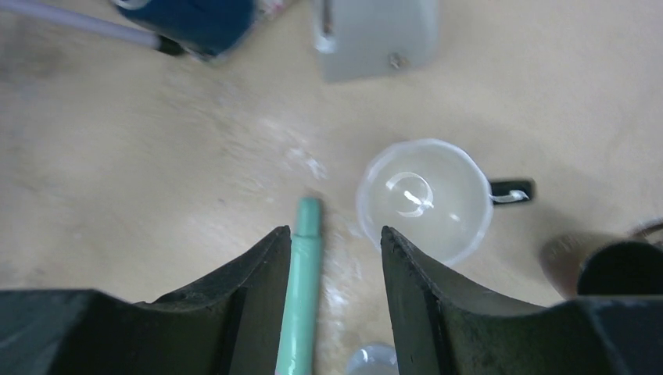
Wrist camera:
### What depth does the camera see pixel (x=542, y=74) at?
31 centimetres.

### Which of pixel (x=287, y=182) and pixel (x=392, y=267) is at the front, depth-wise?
Closer: pixel (x=392, y=267)

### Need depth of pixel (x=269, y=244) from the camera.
Depth: 12 centimetres.

